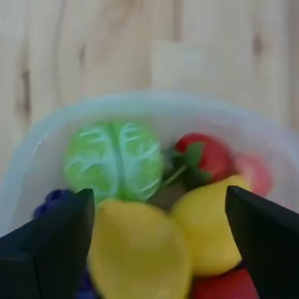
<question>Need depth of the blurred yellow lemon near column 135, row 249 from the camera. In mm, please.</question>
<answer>124</answer>
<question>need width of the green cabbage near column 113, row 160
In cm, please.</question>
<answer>5</answer>
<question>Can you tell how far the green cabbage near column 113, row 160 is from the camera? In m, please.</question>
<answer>0.13</answer>
